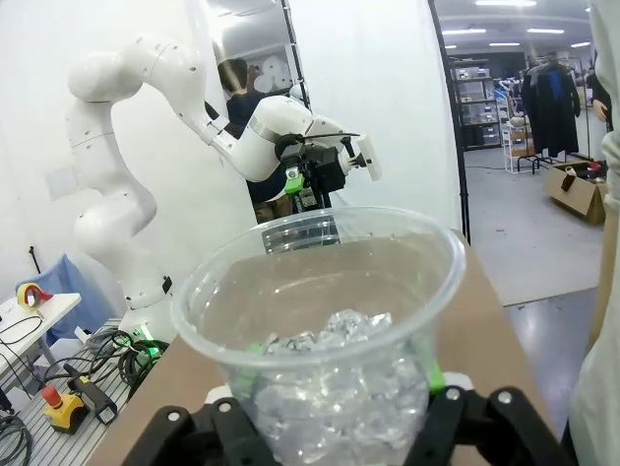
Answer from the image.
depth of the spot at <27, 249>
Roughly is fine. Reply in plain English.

I'd say 2.2 metres.

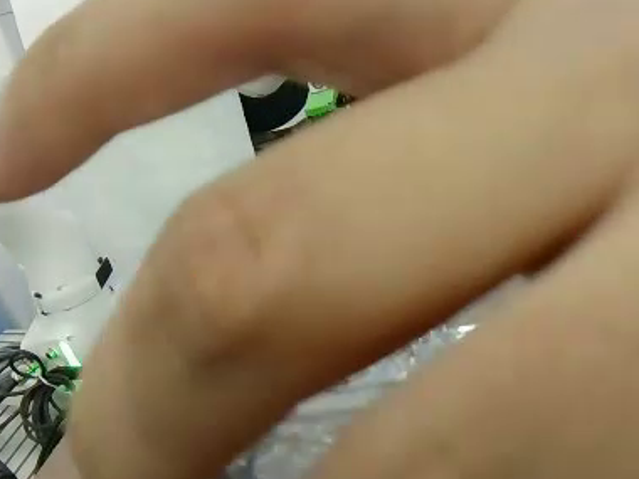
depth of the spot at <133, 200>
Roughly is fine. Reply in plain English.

I'd say 2.0 metres.

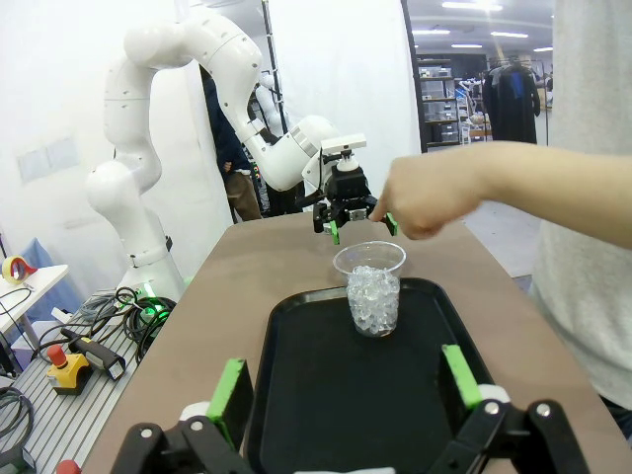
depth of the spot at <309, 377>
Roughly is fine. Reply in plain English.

I'd say 0.4 metres.

